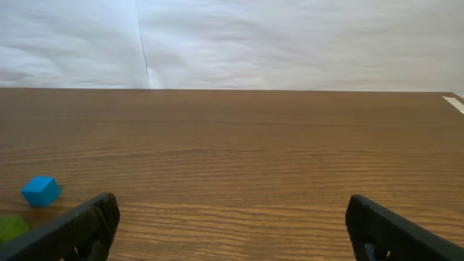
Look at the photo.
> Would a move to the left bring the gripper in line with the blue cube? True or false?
True.
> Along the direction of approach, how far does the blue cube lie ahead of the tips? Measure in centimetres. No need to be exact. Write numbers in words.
Fifteen centimetres.
